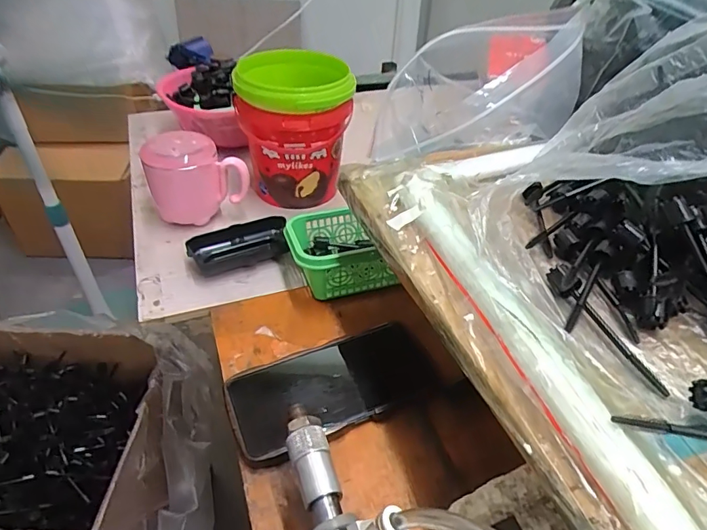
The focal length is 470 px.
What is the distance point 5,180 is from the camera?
1481 mm

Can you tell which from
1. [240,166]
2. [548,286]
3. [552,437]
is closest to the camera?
[552,437]

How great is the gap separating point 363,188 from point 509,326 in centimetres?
17.6

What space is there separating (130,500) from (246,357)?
0.35m

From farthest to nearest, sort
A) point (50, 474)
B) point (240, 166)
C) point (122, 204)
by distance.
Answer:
point (122, 204), point (50, 474), point (240, 166)

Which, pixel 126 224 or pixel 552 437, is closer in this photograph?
pixel 552 437

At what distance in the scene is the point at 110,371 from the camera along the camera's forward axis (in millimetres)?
830

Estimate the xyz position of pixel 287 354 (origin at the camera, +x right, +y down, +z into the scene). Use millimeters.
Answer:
(-57, 78, 408)

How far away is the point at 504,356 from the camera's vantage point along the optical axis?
0.24 meters

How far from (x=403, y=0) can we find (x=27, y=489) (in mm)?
1570

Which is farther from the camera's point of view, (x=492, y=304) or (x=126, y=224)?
(x=126, y=224)

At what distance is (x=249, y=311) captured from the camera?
453 millimetres

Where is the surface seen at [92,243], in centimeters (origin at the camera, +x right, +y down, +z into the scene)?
(-87.7, -7.2, 157.6)

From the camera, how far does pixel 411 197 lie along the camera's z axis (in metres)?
0.34

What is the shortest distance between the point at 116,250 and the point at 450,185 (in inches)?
59.43

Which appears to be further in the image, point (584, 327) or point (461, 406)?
point (461, 406)

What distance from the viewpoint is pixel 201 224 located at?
1.830 ft

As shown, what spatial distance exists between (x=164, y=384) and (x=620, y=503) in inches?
25.94

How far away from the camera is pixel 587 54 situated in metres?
0.50

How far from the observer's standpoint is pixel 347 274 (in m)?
0.45

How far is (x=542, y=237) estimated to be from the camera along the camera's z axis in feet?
1.03

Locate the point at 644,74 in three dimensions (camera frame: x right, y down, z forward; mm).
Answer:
(211, -138, 340)

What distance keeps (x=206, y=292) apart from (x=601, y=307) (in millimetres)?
351
